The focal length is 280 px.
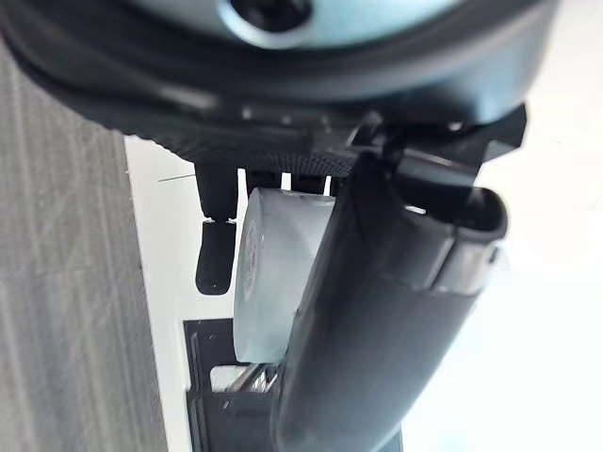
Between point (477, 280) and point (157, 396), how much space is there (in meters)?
1.087

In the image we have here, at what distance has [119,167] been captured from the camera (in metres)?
0.870

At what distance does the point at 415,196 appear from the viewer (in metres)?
0.059

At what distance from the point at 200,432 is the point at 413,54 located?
0.583m

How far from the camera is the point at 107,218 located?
2.746 ft

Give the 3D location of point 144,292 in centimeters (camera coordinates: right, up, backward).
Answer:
(-50.9, -16.9, -87.3)

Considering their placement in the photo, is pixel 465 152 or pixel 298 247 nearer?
pixel 465 152

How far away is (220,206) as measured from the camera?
147 mm

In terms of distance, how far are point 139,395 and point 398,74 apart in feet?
3.543

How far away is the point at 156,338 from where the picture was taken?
0.868 metres

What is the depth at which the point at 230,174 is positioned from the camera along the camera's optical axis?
0.443 feet

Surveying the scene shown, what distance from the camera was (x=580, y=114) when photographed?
67.7 cm

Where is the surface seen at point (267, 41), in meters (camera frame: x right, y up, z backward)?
(-0.007, 0.028, -0.042)

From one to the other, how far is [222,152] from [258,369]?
1.913ft

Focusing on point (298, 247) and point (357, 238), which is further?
point (298, 247)

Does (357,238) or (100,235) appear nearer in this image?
(357,238)

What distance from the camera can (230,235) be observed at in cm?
15.5

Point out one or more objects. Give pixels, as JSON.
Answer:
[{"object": "cup", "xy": [274, 274]}]
